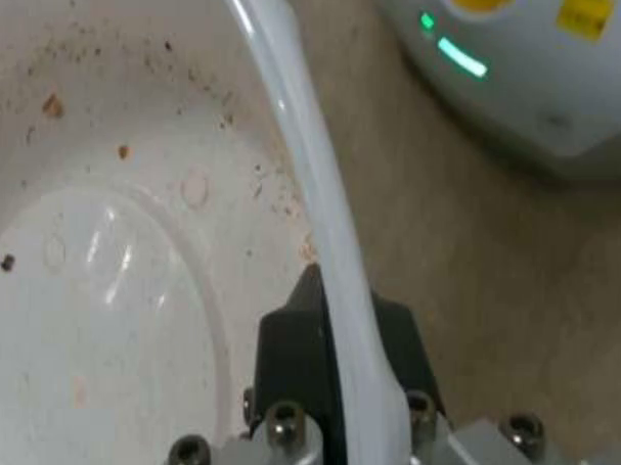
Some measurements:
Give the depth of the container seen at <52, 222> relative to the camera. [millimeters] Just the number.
189
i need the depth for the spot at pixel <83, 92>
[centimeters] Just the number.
18.4
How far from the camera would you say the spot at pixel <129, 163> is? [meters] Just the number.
0.186
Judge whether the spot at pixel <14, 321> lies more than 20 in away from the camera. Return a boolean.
false
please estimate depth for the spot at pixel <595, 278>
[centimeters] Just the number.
62.2
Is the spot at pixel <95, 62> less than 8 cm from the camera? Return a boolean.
false
